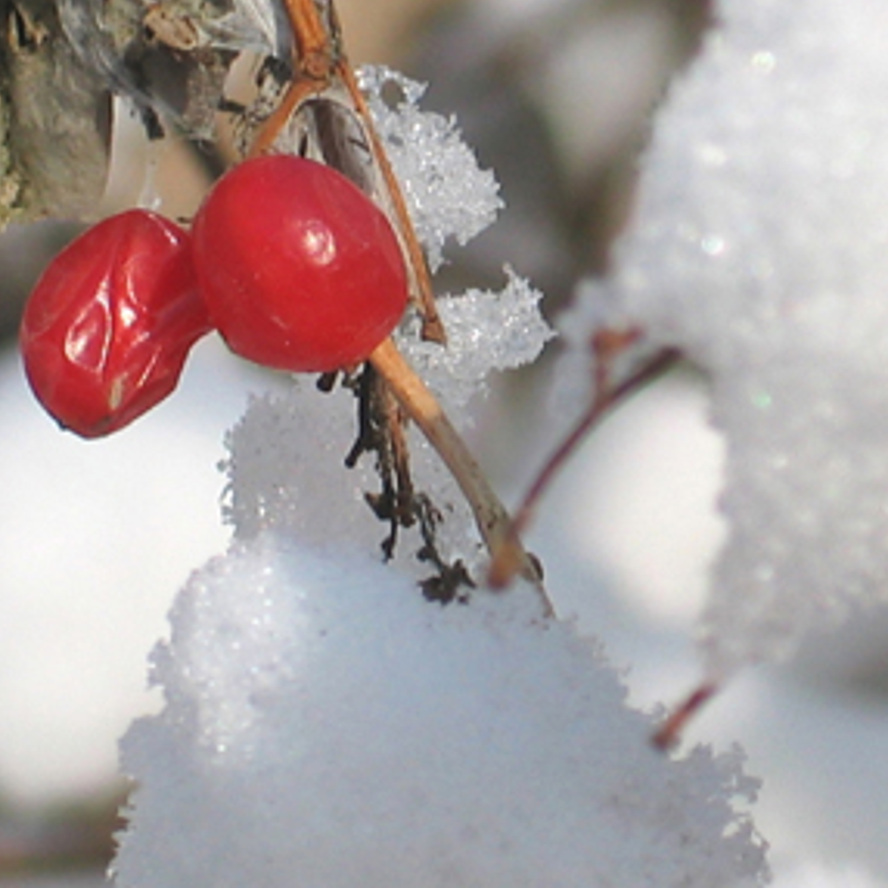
**I'm about to grab the red berry @ (113,324). How wide is it (centimeters)?**
0.8 cm.

**Report the depth value at the thin twig @ (454,461).
A: 10.6 cm
B: 20.0 cm**
A

**What is the longest measurement of the pair of red berry @ (206,280) (centimeters)?**
1.7 cm.

**Next, the distance between the red berry @ (113,324) and the thin twig @ (454,461). Report lengths in centimeters.**
1.7 cm.

**Quick question, how long is the red berry @ (113,324) (centimeters)?**
1.1 cm.

**What's the distance to the pair of red berry @ (206,280) from the camera position?
A: 10.7 cm
B: 20.8 cm**
A

